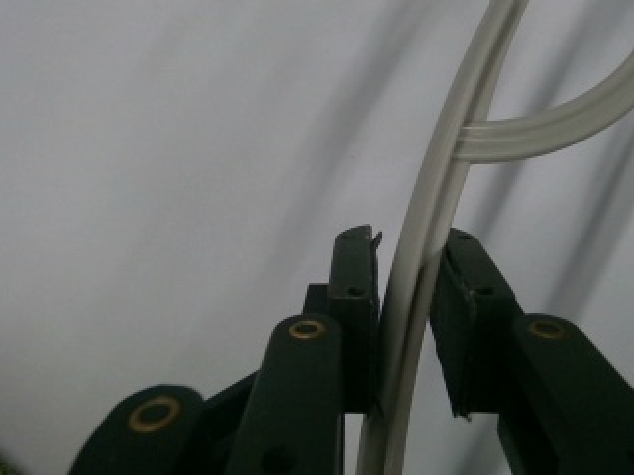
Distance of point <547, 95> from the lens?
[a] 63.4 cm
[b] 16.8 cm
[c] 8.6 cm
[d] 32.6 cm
b
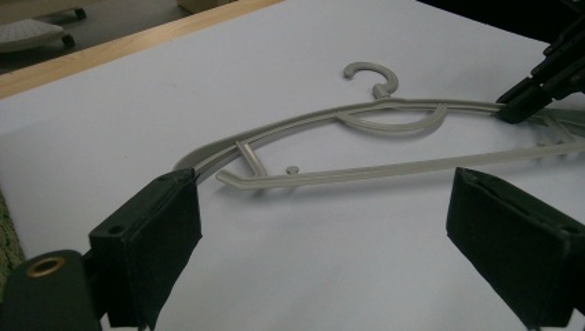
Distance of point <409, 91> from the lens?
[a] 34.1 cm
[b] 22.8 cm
a
